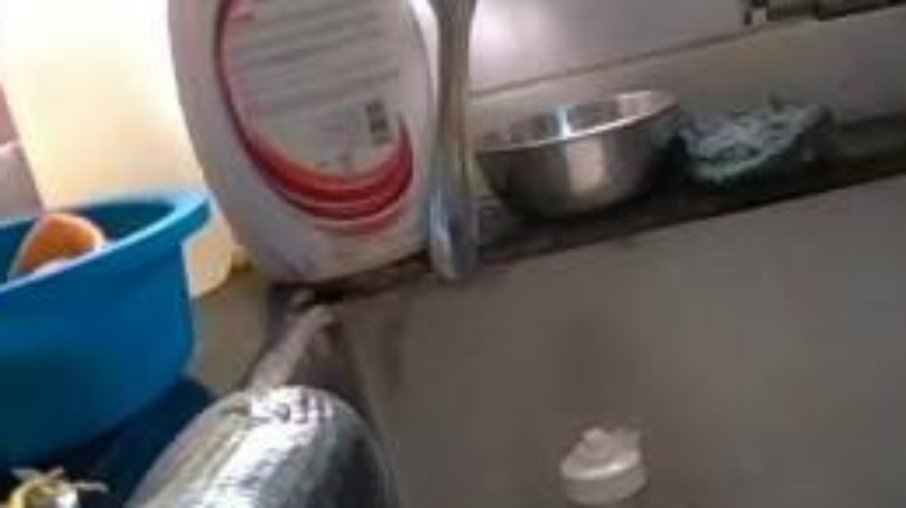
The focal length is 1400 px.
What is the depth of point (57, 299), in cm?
37.6
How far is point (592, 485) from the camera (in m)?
0.489
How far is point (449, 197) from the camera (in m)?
0.535
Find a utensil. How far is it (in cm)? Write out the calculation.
Position in the image: (571, 159)
Edge pixels: (490, 179), (677, 136)
Apparent size = √((677 - 490)² + (179 - 136)²) = 192 px
Physical size ≈ 7.4 cm
Distance from the camera = focal length × physical size / apparent size = 1400 × 7.4 / 192 = 54.0 cm
